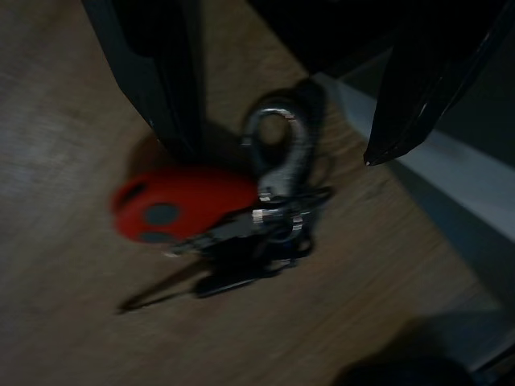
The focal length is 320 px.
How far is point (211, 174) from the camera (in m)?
0.105
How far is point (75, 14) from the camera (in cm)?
8.1
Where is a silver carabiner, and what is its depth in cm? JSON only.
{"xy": [278, 182], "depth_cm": 11.9}
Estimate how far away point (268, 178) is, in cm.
11.7
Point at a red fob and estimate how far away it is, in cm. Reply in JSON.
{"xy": [170, 204], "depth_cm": 9.9}
